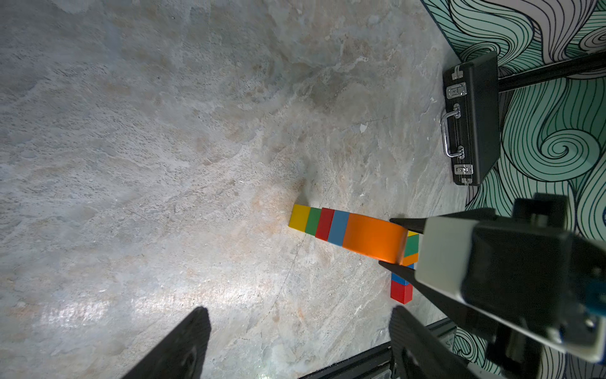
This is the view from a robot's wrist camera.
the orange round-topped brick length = 5.2 cm
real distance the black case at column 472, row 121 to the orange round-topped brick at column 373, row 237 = 54.9 cm
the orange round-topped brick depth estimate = 18.7 cm
